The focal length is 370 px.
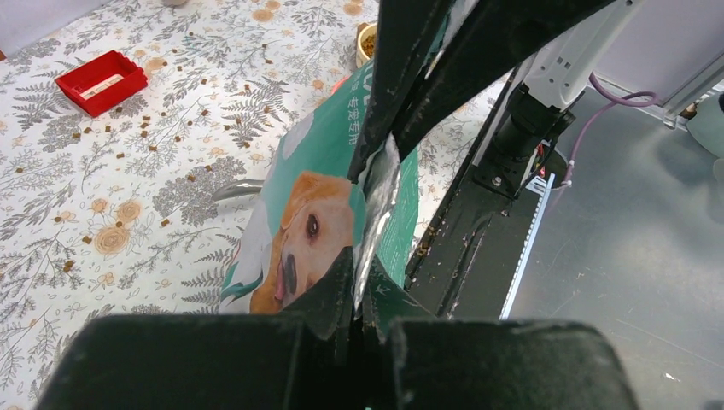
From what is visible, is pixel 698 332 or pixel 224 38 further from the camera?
pixel 224 38

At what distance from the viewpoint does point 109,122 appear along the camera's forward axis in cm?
54.2

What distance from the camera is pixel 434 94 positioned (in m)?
0.099

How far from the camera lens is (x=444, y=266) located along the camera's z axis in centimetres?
49.8

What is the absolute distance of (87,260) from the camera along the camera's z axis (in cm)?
44.1

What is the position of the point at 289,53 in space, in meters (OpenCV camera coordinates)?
(-0.136, -0.283, 0.665)

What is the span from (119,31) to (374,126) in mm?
739

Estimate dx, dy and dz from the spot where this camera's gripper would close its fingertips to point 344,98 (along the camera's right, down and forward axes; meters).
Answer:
(-0.009, -0.084, 0.066)

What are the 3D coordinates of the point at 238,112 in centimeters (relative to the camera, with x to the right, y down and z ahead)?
(-19.9, -15.4, 58.3)

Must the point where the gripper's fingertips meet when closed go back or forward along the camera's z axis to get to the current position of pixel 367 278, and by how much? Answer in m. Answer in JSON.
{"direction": "back", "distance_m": 0.044}

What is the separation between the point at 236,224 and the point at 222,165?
100 millimetres

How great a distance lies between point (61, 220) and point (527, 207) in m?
0.642

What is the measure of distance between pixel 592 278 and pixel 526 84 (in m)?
0.288

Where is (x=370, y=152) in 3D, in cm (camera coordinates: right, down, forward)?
(0.2, -1.9, 12.2)

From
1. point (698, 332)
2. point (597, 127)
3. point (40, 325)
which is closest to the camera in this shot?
point (40, 325)

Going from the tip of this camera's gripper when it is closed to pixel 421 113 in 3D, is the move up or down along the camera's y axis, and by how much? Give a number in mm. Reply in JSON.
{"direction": "up", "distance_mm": 46}

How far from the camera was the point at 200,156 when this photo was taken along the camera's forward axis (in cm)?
53.4

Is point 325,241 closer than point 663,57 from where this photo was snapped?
Yes

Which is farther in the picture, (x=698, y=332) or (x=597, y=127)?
(x=597, y=127)

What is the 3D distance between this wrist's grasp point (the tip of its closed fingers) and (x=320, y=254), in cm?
3.6

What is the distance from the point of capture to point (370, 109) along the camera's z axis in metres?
0.110

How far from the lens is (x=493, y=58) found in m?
0.085

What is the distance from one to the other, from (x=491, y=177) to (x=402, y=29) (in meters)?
0.520

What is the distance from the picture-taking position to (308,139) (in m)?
0.232

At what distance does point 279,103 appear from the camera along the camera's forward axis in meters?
0.603

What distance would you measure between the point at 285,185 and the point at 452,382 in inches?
8.80

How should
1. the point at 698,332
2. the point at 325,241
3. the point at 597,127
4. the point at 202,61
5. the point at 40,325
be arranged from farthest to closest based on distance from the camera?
the point at 597,127 > the point at 202,61 > the point at 698,332 > the point at 40,325 > the point at 325,241
